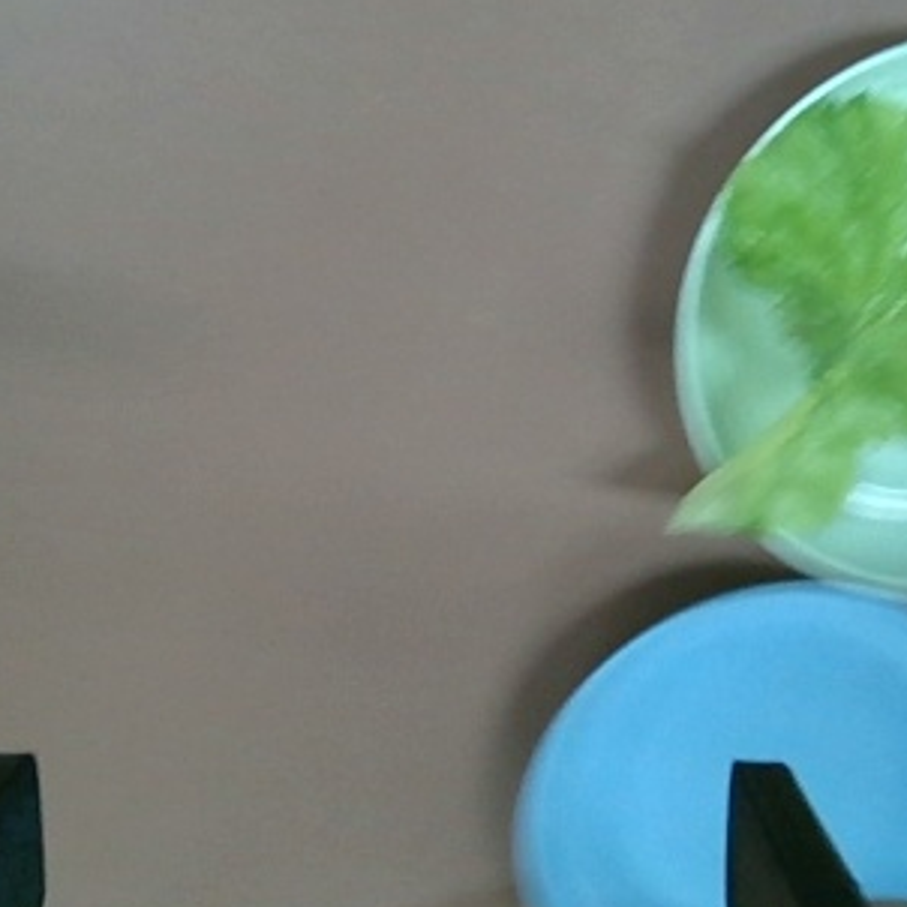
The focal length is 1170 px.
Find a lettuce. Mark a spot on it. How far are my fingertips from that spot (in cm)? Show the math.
Where the fingertips would meet: pixel (383, 825), depth ≈ 16.4 cm
Lettuce: pixel (863, 223), depth ≈ 39.6 cm
Ahead = object depth - fingertip depth = 39.6 - 16.4 = 23.2 cm
Right of the fingertips ≈ 14.9 cm
Down from the fingertips ≈ -11.7 cm
Straight-line distance = sqrt(ahead^2 + right^2 + down^2) = sqrt(23.2^2 + 14.9^2 + (-11.7)^2) = 30.0 cm
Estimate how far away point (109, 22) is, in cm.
38.9
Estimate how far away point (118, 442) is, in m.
0.43
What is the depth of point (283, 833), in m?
0.47
